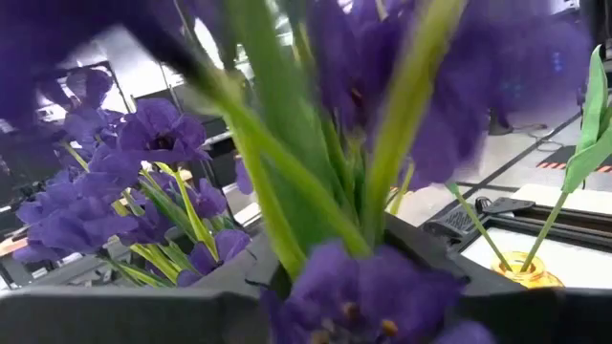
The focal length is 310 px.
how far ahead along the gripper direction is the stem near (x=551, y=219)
15.3cm.
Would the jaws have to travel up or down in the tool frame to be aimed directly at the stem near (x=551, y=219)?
Down.
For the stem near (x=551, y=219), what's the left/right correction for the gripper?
21.1cm right.
